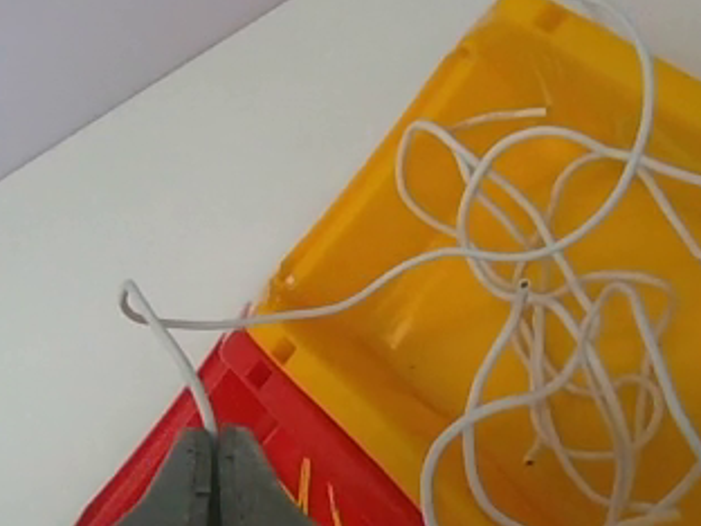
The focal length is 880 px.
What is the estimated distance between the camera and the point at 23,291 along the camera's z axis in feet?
1.405

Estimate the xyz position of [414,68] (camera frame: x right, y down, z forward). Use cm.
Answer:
(2.4, -7.5, 35.7)

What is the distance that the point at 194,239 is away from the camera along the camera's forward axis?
38.3 centimetres

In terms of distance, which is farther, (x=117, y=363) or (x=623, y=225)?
(x=117, y=363)

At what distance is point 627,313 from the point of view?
276 mm

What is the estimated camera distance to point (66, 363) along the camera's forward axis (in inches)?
15.67

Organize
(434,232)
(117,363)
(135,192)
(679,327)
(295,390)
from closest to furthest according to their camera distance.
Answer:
(295,390)
(679,327)
(434,232)
(117,363)
(135,192)

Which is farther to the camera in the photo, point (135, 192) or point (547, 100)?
point (135, 192)

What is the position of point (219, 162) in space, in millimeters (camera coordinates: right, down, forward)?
(-59, -44, 390)

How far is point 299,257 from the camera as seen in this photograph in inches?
12.10

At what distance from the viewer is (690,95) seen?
0.727 ft

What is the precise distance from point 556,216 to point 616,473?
87mm

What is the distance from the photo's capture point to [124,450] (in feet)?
1.194

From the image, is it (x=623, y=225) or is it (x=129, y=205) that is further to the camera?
(x=129, y=205)

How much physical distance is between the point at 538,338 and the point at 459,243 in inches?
1.67

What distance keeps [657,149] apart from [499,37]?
5.6 centimetres

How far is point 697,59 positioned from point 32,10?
0.258m

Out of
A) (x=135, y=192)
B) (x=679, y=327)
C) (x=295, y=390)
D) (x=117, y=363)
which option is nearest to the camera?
(x=295, y=390)

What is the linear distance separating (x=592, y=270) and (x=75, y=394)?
23.2 centimetres

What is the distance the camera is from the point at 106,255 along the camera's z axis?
407 mm

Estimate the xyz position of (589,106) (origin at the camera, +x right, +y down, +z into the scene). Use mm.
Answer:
(66, -43, 261)

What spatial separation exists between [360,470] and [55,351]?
229 millimetres

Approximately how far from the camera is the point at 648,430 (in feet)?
0.855
